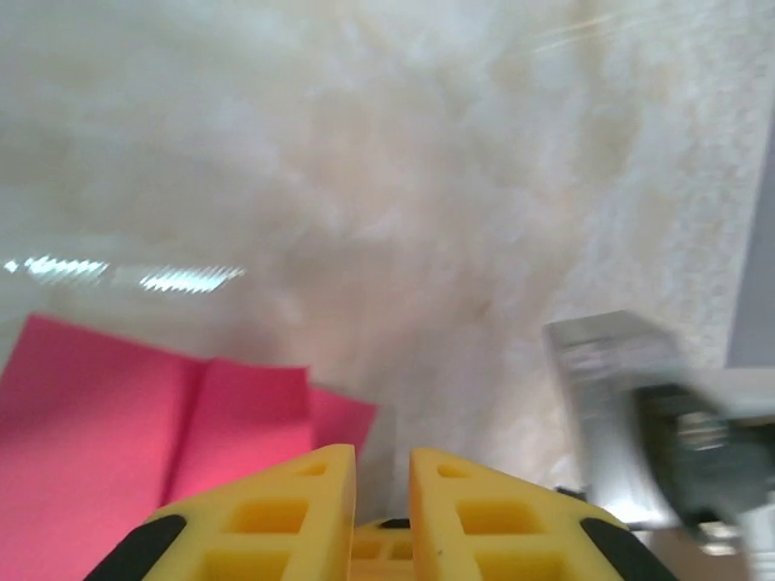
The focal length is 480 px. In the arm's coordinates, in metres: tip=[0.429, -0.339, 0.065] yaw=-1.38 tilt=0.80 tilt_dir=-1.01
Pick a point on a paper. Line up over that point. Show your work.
Paper: at (122, 425)
Where the gripper would land: (265, 400)
Error right in the image ≈ -0.034 m
Error up in the image ≈ 0.003 m
Image right, in the arm's axes = (cos(yaw), sin(yaw)) = (cos(-1.38), sin(-1.38)) = (0.190, -0.982)
Image up, in the arm's axes = (-sin(yaw), cos(yaw)) = (0.982, 0.190)
Move = error right × image right + error up × image up = -0.034 × (0.190, -0.982) + 0.003 × (0.982, 0.190) = (-0.004, 0.034) m
Goal = tip + move = (0.429, -0.339) + (-0.004, 0.034) = (0.425, -0.305) m
Distance to move = √((-0.004)² + 0.034²) = 0.034 m
Lined up before the move (within 0.02 m)? 0.034 ≥ 0.02, so no
